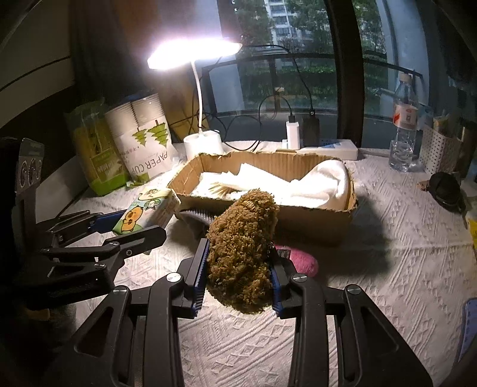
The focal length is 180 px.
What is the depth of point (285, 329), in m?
0.14
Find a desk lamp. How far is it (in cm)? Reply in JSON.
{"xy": [202, 139], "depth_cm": 41.5}
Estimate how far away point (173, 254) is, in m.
0.24
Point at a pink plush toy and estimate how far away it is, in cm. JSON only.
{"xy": [301, 262], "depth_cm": 17.1}
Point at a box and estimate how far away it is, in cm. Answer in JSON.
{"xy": [315, 226], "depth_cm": 19.2}
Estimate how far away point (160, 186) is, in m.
0.40
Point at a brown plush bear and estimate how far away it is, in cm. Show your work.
Location: (241, 247)
Endpoints: (209, 247), (267, 252)
Size in pixels = sqrt((267 - 209)**2 + (252 - 247)**2) = 58 px
Real size ~ 3.2 cm
Depth = focal length * real size / size in pixels = 180 * 3.2 / 58 = 9.9 cm
